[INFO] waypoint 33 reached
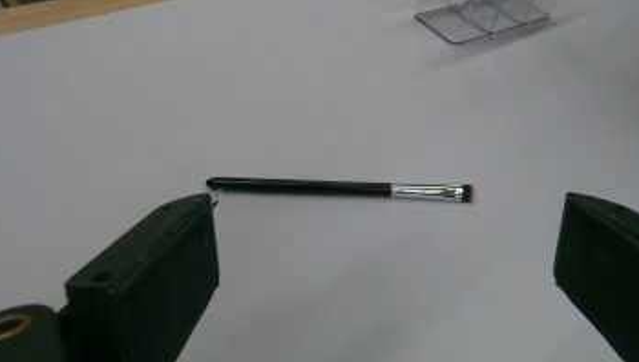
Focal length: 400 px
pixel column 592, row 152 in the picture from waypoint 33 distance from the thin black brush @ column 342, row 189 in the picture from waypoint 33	16.8 cm
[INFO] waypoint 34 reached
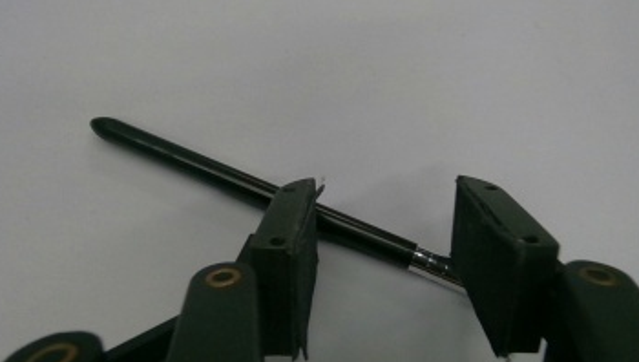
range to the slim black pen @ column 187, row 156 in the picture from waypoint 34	11.9 cm
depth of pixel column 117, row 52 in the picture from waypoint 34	14.1 cm
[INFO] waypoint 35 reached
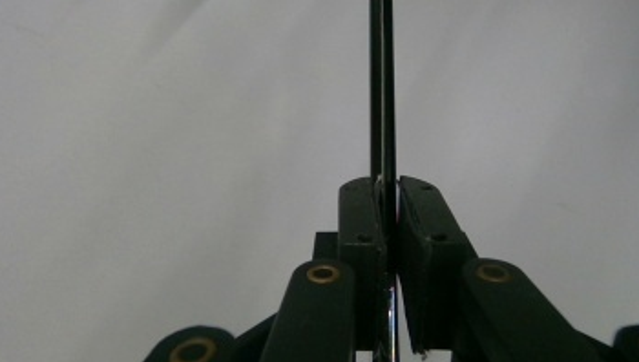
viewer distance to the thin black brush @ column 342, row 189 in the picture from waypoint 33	22.1 cm
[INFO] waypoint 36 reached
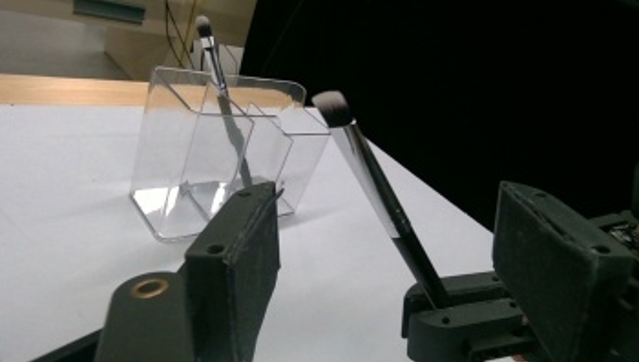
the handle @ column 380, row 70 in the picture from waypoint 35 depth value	10.3 cm
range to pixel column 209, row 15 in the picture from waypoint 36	149.1 cm
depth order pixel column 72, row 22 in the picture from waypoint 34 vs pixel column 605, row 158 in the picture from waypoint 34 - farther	pixel column 72, row 22 in the picture from waypoint 34
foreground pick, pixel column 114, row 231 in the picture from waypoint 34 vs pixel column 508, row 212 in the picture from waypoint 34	pixel column 508, row 212 in the picture from waypoint 34
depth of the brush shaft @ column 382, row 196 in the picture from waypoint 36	11.0 cm
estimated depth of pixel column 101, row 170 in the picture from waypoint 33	23.0 cm
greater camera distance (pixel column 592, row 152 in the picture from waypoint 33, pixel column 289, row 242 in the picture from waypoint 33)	pixel column 592, row 152 in the picture from waypoint 33
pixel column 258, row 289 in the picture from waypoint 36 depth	8.5 cm
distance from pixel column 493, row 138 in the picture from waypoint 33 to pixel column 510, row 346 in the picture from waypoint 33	13.7 cm
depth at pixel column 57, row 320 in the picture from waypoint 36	20.5 cm
